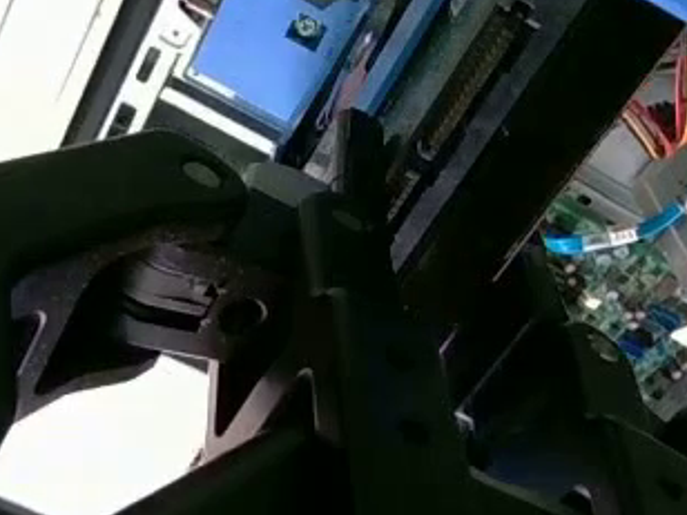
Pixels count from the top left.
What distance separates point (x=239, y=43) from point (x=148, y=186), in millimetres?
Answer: Roughly 185 mm in a straight line.
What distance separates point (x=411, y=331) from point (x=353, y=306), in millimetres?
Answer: Roughly 7 mm in a straight line.
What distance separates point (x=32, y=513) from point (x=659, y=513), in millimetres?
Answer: Roughly 373 mm in a straight line.
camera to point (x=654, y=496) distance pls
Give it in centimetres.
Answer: 9.1 cm.
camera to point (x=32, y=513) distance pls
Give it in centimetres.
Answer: 40.6 cm, roughly.
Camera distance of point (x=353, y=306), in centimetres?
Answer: The depth is 9.8 cm.
